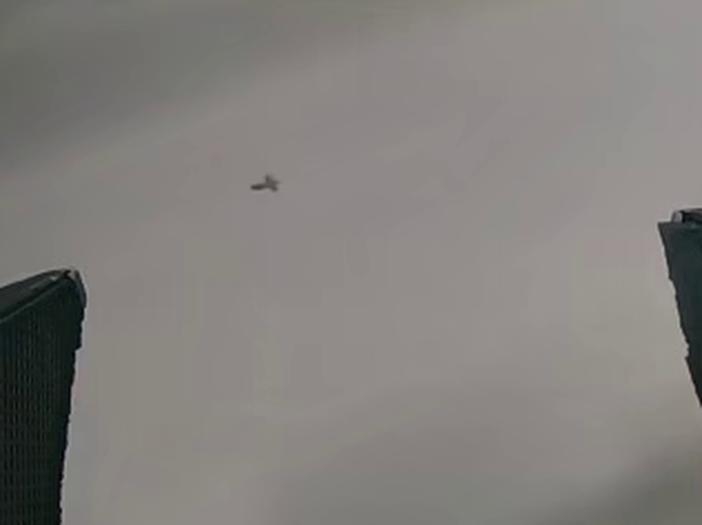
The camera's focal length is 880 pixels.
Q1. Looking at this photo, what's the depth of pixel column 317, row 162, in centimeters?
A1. The depth is 27.5 cm.

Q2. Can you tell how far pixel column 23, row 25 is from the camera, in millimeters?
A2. Close to 333 mm.

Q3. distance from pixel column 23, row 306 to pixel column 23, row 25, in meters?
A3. Just about 0.285 m.

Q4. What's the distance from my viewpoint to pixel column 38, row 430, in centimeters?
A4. 8.5 cm, roughly.

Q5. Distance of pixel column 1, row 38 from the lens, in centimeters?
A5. Somewhere near 32.8 cm.

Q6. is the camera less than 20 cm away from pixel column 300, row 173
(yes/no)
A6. No

